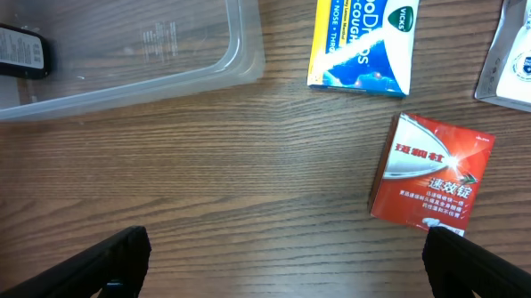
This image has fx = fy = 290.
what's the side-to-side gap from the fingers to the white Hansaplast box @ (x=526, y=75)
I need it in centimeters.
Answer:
17 to the right
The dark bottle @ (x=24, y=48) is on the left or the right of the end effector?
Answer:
left
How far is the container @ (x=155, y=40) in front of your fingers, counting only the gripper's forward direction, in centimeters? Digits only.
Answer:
25
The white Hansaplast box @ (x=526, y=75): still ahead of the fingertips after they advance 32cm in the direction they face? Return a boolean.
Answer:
false
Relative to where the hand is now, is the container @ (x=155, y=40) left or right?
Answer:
left
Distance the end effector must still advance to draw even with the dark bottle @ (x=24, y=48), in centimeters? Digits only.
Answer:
24
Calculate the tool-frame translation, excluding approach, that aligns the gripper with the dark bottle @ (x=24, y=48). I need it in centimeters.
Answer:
27 to the left; 3 up
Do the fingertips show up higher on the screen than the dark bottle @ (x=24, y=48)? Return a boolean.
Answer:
false
